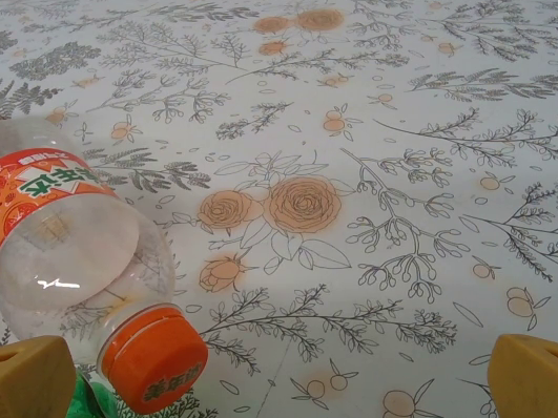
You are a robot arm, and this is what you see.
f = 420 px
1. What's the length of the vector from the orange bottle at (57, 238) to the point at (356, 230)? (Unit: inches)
5.1 inches
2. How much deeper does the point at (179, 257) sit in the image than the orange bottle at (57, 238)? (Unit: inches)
2.1 inches
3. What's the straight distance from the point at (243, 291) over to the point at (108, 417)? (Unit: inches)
3.0 inches
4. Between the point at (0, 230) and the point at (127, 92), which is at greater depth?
the point at (127, 92)
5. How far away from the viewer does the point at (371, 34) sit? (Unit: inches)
12.6 inches
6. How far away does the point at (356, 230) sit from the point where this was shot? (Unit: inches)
7.9 inches
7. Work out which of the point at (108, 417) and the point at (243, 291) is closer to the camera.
the point at (108, 417)
